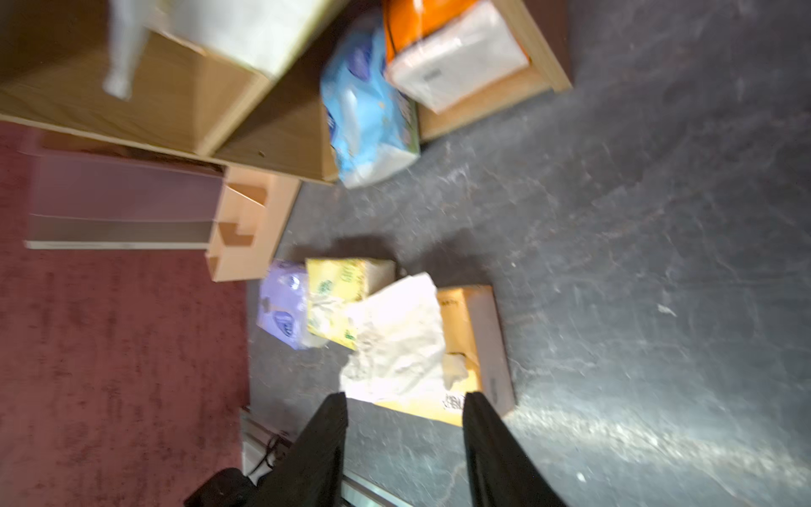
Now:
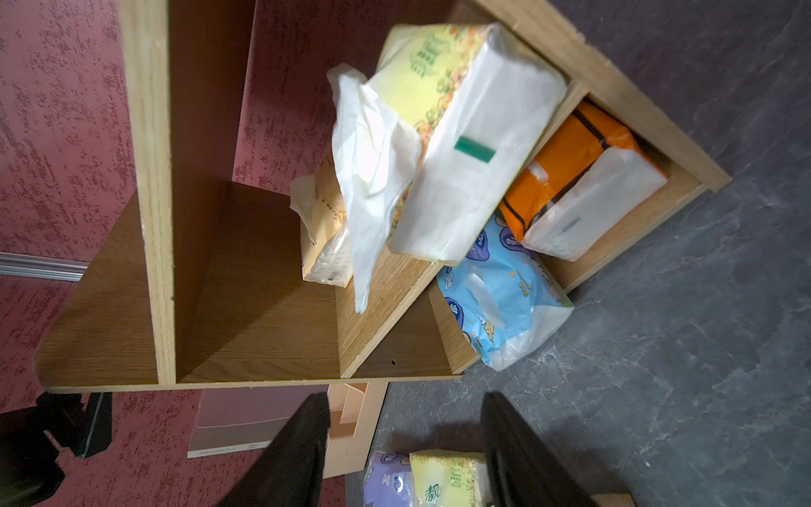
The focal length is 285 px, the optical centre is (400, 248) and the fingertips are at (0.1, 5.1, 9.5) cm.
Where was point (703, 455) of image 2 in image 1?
[559, 257]
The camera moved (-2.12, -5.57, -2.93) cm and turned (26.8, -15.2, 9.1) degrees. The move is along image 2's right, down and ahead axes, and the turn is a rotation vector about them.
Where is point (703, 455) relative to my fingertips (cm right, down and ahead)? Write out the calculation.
Same point in image 1: (559, 257)
Lens distortion: small, but non-square pixels can throw off triangulation
Depth by eye ~ 18.7 cm
Right of the camera ~ 20.0 cm
Down from the camera ~ 12.8 cm
From the fingertips = (right, down, depth) - fingertips = (20.0, 12.8, 18.7) - (0.1, 5.1, 9.5) = (19.9, 7.7, 9.2) cm
Would the fingertips close on that exact spot? no
